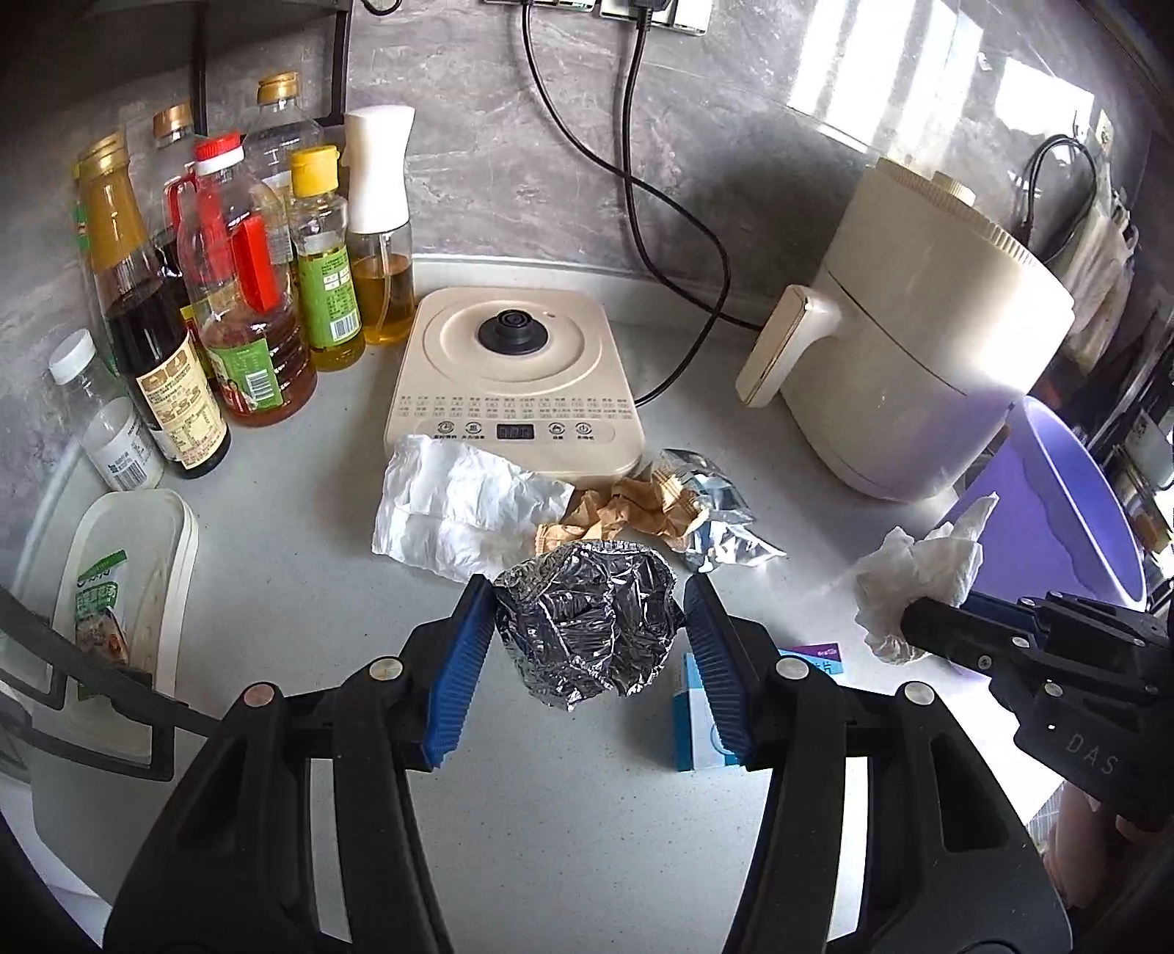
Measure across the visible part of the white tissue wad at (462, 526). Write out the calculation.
True size ≈ 7.2 cm
Edges: (444, 576), (489, 453)
Apparent size = sqrt((489 - 444)^2 + (576 - 453)^2) = 131 px
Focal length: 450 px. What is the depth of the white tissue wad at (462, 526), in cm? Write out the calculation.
Distance = focal length * true size / apparent size = 450 * 7.2 / 131 = 24.7 cm
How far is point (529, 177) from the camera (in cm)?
32.8
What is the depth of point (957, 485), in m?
0.381
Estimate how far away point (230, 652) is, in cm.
17.6
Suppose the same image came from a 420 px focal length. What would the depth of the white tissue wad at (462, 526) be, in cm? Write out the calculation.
Distance = focal length * true size / apparent size = 420 * 7.2 / 131 = 23.1 cm
